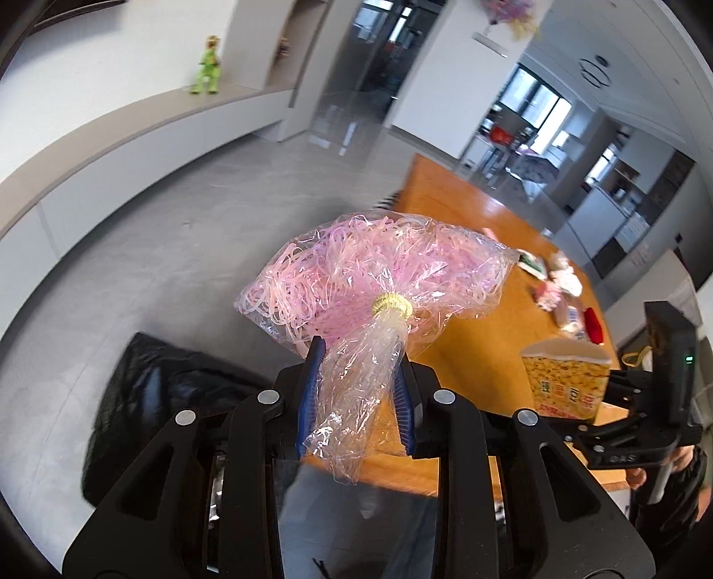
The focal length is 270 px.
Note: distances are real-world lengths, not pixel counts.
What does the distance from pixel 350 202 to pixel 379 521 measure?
118.6cm

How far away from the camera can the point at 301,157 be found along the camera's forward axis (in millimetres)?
1316

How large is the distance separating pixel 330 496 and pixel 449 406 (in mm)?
590

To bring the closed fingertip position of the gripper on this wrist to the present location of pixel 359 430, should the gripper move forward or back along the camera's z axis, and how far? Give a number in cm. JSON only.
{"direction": "back", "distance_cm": 3.6}

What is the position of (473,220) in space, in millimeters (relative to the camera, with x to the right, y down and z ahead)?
(240, -138, 533)

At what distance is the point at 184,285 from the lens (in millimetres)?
656

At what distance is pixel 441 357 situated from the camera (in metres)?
0.275

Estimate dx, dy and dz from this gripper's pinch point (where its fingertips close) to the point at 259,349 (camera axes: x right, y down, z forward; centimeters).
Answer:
(-24.6, 12.3, 51.4)

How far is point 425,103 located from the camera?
210.2 cm

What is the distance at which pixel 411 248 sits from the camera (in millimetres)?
136

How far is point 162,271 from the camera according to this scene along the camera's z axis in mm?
648

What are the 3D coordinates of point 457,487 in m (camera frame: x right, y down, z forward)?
(0.021, 0.044, 0.045)

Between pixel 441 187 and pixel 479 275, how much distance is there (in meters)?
0.508

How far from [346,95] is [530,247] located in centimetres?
316.2

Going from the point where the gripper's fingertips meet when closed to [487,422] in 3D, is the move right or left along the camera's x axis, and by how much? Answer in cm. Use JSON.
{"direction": "right", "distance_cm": 4.0}

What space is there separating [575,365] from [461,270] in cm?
14.1

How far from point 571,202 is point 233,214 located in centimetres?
509.7

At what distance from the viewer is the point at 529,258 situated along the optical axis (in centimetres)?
48.3

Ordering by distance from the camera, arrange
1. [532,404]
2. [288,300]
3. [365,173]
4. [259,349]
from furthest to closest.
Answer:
1. [365,173]
2. [259,349]
3. [532,404]
4. [288,300]

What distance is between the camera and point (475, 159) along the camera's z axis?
246.6 cm

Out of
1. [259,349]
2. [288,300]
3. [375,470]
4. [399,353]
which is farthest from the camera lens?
[259,349]

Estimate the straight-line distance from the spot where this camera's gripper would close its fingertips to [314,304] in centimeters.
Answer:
3.3

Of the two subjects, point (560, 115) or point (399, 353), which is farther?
point (560, 115)

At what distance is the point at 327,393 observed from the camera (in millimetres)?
100

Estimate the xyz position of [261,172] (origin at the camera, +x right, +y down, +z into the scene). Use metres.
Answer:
(-0.433, -0.512, 1.109)

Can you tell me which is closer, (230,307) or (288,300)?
(288,300)

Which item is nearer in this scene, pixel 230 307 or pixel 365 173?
pixel 230 307
